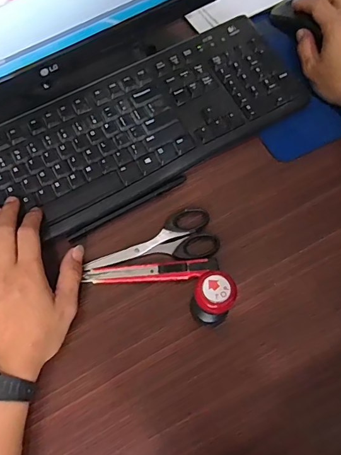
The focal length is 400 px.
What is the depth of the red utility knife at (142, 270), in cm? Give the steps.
Opposite edges: (82, 280), (218, 267)
True size parallel to the image plane ≈ 14.0 cm
Apparent size = √((218 − 82)² + (280 − 267)²) = 137 px
Depth = focal length × true size ÷ apparent size = 400 × 14.0 ÷ 137 = 40.9 cm
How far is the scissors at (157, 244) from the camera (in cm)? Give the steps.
Opposite edges: (84, 265), (217, 249)
True size parallel to the image plane ≈ 14.2 cm
Apparent size = √((217 − 84)² + (265 − 249)²) = 134 px
Depth = focal length × true size ÷ apparent size = 400 × 14.2 ÷ 134 = 42.4 cm
